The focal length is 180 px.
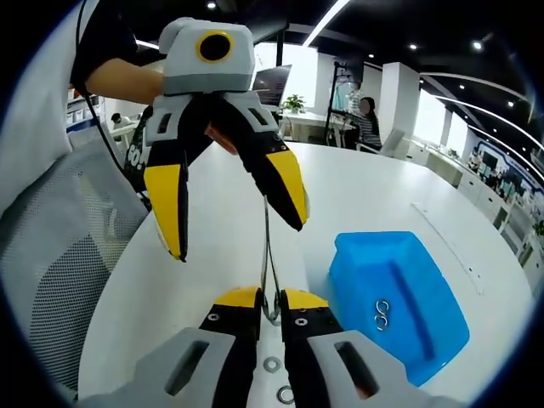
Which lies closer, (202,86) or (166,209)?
(166,209)

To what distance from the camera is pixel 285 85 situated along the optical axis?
67.4cm

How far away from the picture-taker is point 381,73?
300.7 cm

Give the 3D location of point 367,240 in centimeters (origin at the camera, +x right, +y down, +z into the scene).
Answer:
(10.5, 3.7, 17.8)

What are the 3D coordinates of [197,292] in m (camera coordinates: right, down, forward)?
(-0.078, 0.088, 0.159)

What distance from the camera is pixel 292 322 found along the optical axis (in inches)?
2.71

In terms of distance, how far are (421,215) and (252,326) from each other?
0.437 meters

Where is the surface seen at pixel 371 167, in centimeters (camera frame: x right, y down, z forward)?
(34.4, -14.3, 55.3)

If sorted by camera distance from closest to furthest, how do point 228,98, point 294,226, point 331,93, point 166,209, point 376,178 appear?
point 166,209
point 294,226
point 228,98
point 376,178
point 331,93

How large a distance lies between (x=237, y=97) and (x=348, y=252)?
0.168m

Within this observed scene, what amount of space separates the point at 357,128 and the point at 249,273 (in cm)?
242.3

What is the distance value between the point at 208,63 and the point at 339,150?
2.220 feet

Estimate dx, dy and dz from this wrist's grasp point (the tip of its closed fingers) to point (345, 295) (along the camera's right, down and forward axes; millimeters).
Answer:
(64, 21, 19)

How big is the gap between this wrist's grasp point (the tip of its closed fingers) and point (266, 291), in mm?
53

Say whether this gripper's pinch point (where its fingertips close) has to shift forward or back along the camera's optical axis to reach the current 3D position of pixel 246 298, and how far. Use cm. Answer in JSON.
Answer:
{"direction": "back", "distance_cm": 3.4}

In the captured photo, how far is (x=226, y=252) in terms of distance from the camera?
211 mm

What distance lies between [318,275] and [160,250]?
201 mm

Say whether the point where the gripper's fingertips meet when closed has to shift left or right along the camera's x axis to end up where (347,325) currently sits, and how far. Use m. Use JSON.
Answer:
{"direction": "right", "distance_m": 0.065}

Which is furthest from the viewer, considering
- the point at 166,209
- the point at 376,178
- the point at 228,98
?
the point at 376,178

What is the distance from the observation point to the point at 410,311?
0.136 meters

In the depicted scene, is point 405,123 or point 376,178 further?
point 405,123

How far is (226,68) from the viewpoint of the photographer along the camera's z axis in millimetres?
107

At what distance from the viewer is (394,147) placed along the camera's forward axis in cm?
167.8

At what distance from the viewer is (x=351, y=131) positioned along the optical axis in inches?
81.74

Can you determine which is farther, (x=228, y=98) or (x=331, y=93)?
(x=331, y=93)

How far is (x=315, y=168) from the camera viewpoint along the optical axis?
0.471 meters

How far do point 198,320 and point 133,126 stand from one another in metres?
3.239
